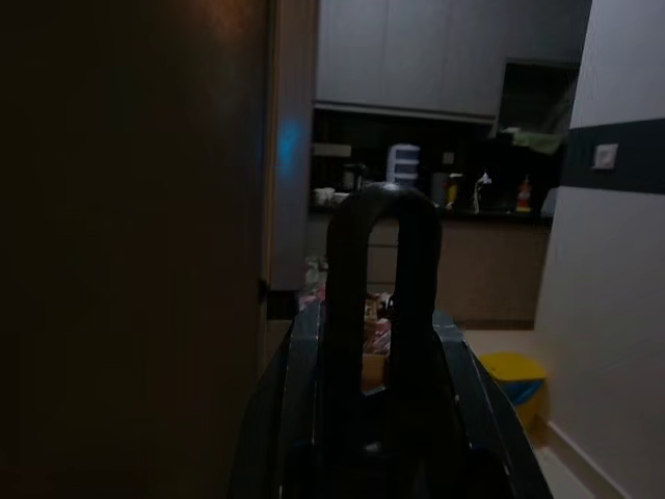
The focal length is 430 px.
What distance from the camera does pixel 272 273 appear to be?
595 mm

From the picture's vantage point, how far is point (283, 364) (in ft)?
0.253

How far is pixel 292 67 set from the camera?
570 mm

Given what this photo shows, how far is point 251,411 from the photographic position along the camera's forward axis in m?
0.074

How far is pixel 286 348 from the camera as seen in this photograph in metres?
0.081

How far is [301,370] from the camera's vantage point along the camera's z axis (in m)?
0.075

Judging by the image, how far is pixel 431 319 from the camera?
0.277ft

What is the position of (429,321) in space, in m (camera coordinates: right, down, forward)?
(0.019, 0.014, 0.084)

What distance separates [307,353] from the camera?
7.9 cm

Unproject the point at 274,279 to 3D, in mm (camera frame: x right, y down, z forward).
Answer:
(-81, 42, 595)

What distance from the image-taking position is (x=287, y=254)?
1.947ft

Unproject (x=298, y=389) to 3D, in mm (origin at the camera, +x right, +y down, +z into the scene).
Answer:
(-6, 24, 72)
